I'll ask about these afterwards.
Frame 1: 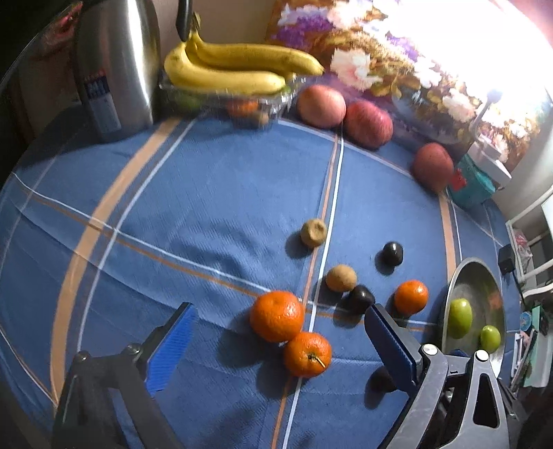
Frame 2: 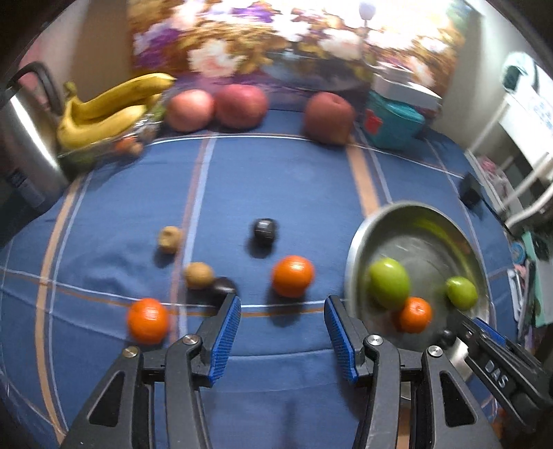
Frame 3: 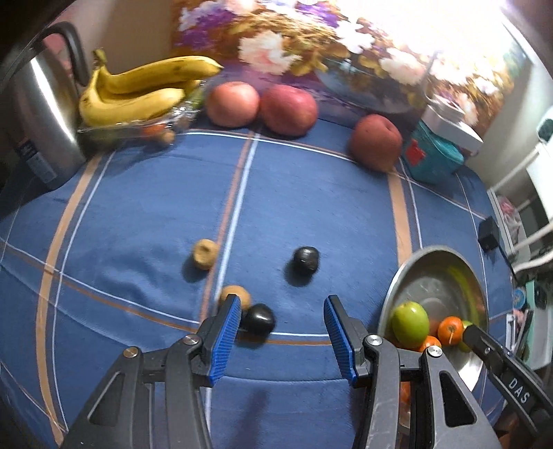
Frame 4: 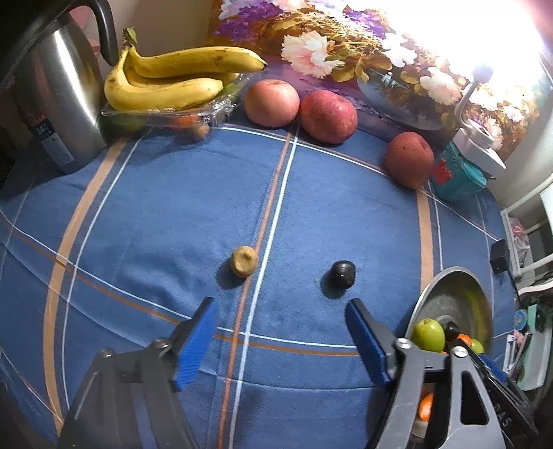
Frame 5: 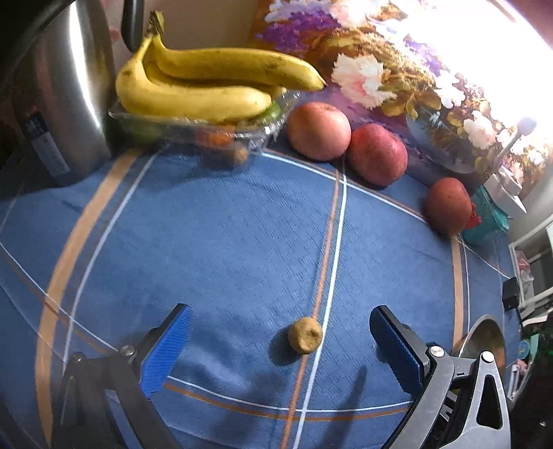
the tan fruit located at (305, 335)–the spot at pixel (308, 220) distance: 103 millimeters
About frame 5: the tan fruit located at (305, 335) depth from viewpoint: 132 millimeters
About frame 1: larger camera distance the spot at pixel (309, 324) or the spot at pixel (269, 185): the spot at pixel (269, 185)
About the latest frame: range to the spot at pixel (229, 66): 142 millimeters
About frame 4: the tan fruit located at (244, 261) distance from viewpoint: 172 millimeters
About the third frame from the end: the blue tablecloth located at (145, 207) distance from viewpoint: 196 millimeters
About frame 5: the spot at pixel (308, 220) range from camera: 193 millimeters
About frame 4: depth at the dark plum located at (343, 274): 184 millimeters
